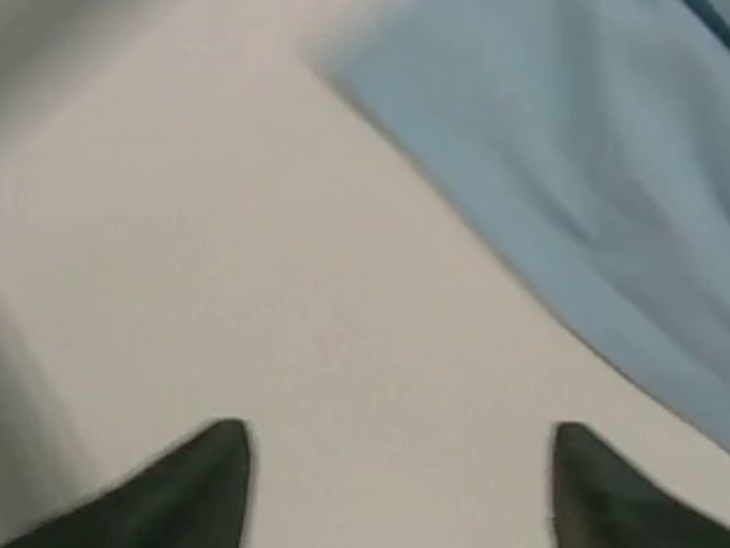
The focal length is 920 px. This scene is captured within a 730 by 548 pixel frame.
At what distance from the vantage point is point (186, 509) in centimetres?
11.3

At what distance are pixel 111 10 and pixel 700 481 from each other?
444mm

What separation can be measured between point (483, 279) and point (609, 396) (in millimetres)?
92

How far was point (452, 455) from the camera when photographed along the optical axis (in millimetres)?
481

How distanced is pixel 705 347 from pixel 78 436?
0.36m

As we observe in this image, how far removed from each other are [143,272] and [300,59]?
0.15 meters

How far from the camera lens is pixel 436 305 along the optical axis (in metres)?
0.50

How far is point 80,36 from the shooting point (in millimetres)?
591

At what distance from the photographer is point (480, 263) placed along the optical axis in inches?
19.50

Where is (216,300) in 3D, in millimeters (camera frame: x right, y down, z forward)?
(-85, 16, 535)

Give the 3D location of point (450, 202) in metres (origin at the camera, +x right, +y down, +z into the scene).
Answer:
(0.048, -0.039, 0.506)

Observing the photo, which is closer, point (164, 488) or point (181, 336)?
point (164, 488)

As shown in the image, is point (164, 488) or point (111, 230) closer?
point (164, 488)

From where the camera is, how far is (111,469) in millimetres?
536

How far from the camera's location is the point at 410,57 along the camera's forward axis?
52.6cm

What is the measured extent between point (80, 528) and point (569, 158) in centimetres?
42.1

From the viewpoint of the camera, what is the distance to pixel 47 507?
0.54 m

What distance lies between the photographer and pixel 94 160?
1.881 ft

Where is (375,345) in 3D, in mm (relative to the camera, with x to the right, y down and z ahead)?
(6, 40, 504)

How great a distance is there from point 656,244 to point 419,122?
0.15m
